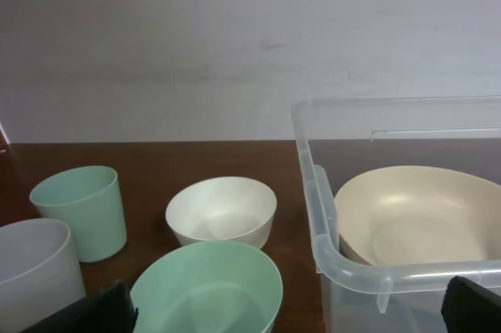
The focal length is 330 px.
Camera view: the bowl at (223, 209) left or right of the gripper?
left

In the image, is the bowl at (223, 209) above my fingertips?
yes

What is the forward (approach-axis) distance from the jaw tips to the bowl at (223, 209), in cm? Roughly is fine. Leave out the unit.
28

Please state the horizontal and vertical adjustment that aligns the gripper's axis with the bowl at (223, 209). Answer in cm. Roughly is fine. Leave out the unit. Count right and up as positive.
[-9, -14]

